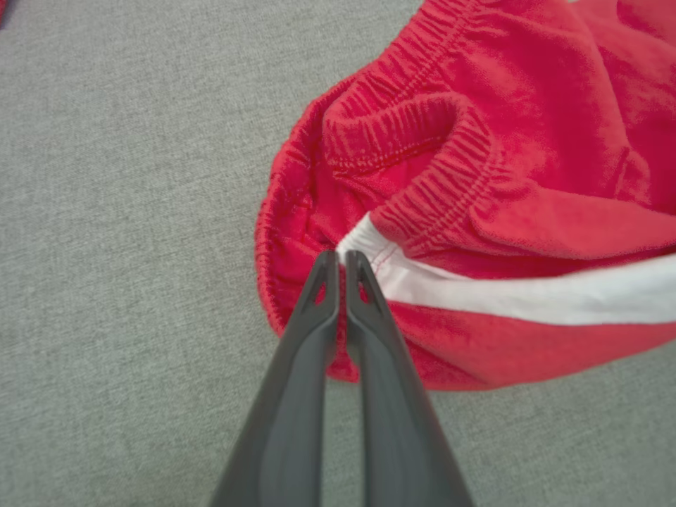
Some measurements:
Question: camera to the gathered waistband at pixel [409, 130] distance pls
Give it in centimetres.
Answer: 12

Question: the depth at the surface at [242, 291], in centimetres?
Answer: 13

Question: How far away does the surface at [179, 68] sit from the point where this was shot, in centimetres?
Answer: 16

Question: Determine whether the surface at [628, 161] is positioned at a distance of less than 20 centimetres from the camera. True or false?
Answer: True

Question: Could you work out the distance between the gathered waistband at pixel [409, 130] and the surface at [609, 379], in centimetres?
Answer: 12

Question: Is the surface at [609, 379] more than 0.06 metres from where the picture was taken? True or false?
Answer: True

